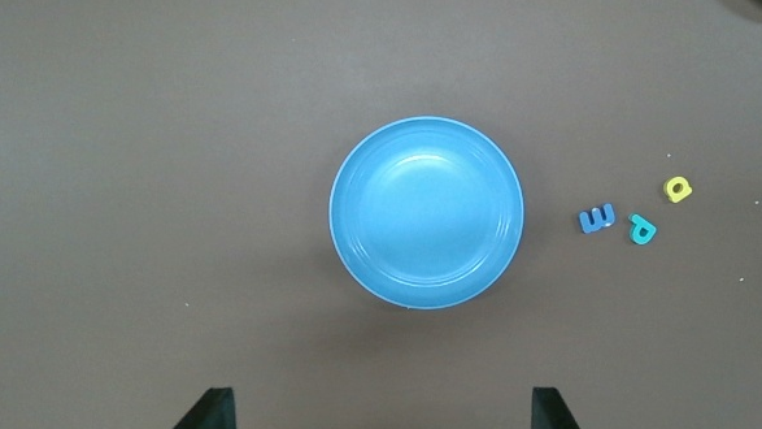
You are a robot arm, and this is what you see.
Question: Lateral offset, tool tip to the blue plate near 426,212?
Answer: 2.0 centimetres right.

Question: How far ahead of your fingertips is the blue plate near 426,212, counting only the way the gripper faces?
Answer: 36.8 centimetres.

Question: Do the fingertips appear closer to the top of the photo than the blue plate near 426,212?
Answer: No.

